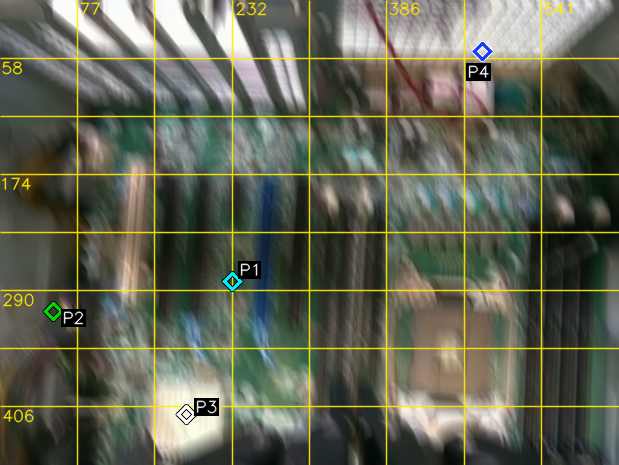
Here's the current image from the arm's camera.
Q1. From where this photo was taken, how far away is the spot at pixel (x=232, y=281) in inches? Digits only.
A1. 10.6

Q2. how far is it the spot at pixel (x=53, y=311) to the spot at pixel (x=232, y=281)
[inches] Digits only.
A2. 4.2

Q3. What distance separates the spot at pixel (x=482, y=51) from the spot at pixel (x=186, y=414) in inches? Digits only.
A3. 10.5

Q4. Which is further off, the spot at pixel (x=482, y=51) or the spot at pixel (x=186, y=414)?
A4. spot at pixel (x=186, y=414)

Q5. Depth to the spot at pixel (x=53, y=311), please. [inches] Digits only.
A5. 9.9

